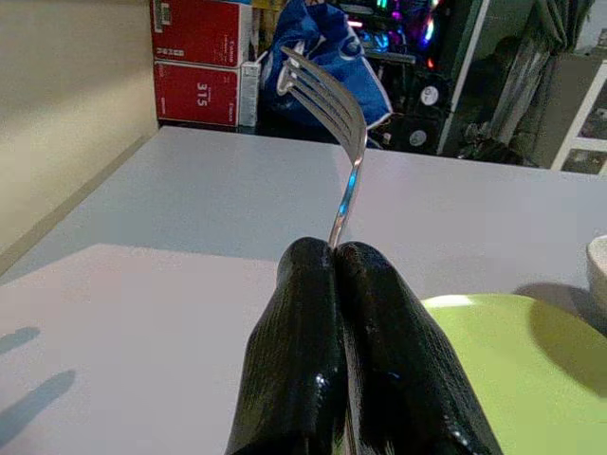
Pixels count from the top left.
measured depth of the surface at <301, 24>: 72.4 cm
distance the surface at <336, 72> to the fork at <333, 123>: 70.0 cm
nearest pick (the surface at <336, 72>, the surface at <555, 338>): the surface at <555, 338>
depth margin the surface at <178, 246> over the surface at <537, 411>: 12.1 cm
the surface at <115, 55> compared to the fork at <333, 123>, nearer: the fork at <333, 123>
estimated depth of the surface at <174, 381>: 23.4 cm
